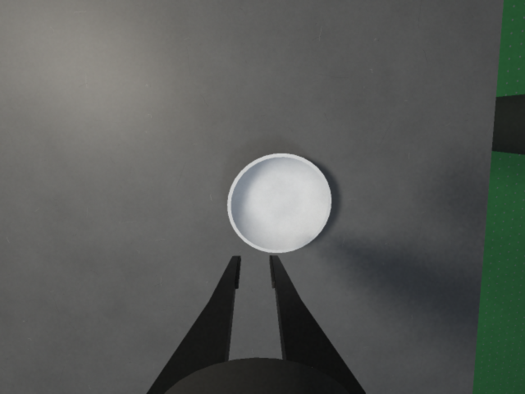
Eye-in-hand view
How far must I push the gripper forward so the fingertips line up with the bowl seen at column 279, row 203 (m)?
Around 0.10 m
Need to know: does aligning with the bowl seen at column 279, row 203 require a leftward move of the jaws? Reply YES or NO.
NO
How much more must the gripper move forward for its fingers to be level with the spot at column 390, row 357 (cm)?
Around 11 cm
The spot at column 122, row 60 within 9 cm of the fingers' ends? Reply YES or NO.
NO
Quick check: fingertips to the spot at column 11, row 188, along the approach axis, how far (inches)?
Around 4 in
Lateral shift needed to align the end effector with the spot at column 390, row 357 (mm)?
Right by 176 mm
